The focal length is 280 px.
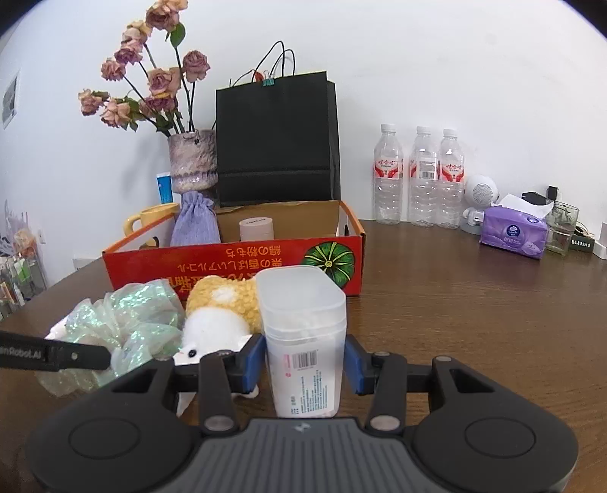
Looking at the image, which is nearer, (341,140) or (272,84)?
(272,84)

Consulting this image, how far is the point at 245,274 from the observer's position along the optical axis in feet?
1.005

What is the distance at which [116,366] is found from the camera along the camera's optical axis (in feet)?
0.499

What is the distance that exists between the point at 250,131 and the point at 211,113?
228mm

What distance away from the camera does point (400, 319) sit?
0.273 meters

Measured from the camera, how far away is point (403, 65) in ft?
1.586

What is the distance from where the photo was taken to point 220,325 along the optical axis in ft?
0.641

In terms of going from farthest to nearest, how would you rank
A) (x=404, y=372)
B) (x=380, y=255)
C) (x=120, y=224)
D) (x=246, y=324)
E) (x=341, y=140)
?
1. (x=120, y=224)
2. (x=341, y=140)
3. (x=380, y=255)
4. (x=246, y=324)
5. (x=404, y=372)

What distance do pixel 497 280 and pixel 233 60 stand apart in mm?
761

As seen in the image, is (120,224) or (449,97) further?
(120,224)

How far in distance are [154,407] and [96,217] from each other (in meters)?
1.183

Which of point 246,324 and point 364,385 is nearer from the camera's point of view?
point 364,385

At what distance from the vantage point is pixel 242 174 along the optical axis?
22.16 inches

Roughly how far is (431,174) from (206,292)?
52.1cm

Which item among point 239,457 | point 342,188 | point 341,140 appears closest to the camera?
point 239,457

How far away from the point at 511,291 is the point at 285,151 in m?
0.463

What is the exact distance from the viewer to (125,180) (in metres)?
0.791

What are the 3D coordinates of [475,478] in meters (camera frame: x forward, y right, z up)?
(0.034, 0.032, -0.037)

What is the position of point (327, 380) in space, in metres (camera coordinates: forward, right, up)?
(0.130, 0.012, -0.052)

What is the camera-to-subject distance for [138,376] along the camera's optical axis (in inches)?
2.98

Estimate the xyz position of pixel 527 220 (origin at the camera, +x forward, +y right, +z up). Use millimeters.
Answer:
(389, 409, 98)

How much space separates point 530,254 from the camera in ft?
1.308
